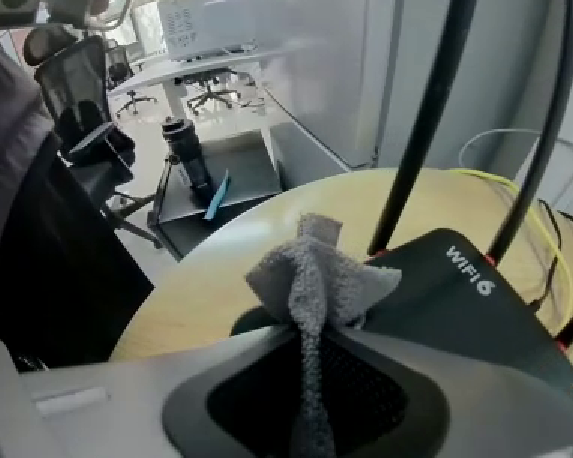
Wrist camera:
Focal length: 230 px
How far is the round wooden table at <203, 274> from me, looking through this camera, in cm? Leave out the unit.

19.8

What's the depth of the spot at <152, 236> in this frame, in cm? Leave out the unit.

114.1

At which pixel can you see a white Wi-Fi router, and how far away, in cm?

white Wi-Fi router not visible

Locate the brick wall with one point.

no brick wall in view

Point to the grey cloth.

<309, 289>

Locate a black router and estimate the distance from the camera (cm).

<479, 310>, 10.5cm

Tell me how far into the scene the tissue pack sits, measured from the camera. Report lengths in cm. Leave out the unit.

not in view

